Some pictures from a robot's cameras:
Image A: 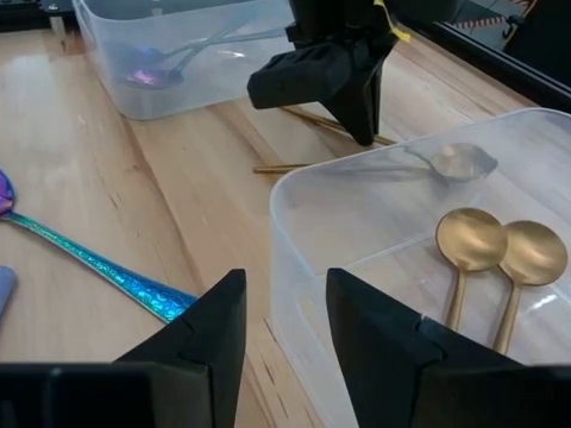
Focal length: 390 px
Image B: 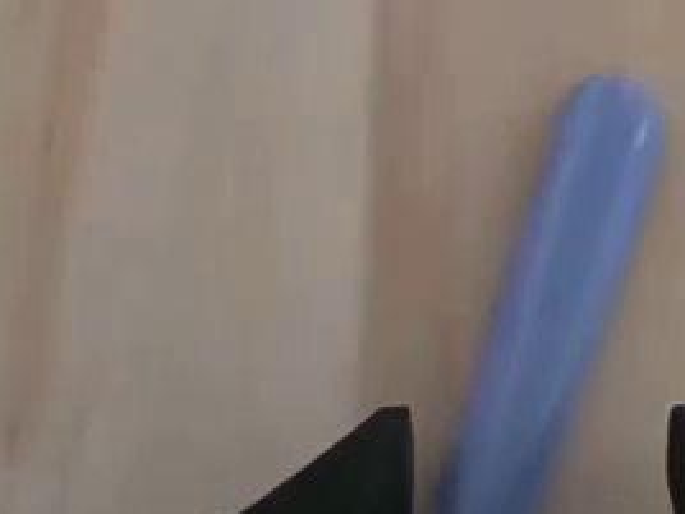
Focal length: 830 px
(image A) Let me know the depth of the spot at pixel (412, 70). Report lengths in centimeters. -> 42.9 centimeters.
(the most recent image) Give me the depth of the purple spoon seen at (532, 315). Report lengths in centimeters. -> 11.7 centimeters.
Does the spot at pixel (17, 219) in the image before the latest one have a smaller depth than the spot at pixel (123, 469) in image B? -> No.
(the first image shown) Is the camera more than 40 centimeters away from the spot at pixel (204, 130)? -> No.
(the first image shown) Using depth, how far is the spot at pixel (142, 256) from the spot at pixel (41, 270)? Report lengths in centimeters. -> 5.4 centimeters.
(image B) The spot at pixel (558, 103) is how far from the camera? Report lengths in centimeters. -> 13.6 centimeters.
